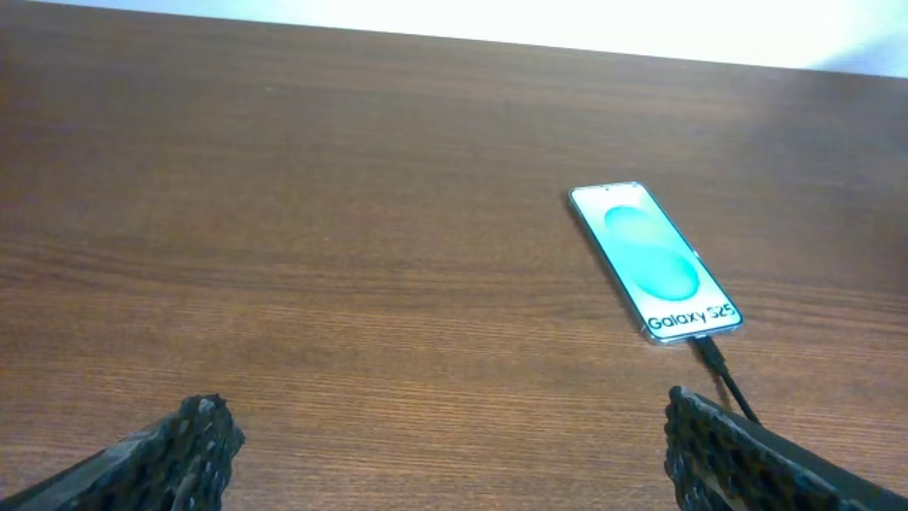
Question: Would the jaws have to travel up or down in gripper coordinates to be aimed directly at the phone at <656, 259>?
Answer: Go down.

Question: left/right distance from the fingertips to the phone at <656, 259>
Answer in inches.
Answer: Maybe 5.8 in right.

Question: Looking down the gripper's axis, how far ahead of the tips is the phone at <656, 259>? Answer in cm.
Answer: 23.1 cm ahead.

